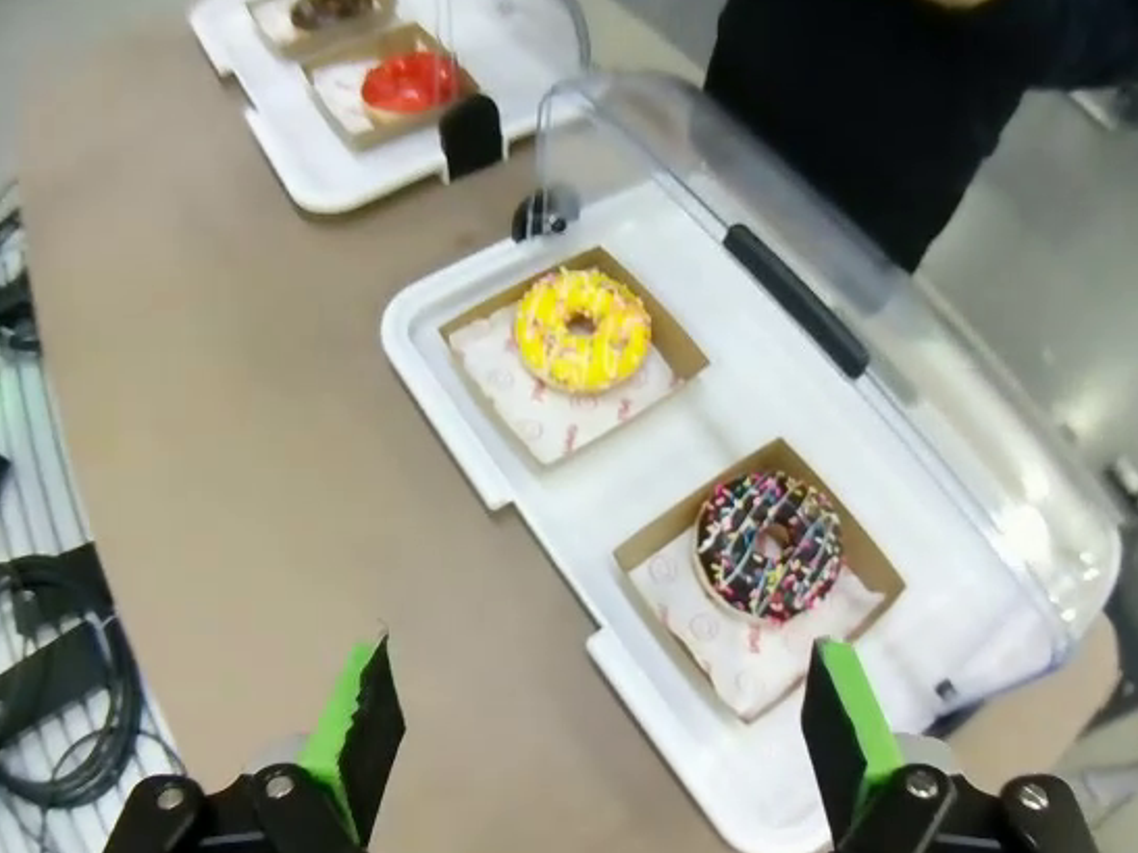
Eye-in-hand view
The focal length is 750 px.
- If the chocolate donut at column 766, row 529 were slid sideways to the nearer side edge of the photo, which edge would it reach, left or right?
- Right
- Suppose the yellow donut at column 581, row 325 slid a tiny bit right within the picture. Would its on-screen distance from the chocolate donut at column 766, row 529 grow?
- No
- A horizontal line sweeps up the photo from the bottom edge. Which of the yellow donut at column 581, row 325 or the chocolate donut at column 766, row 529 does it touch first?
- The chocolate donut
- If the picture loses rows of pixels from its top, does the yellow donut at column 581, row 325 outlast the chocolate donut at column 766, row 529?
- No
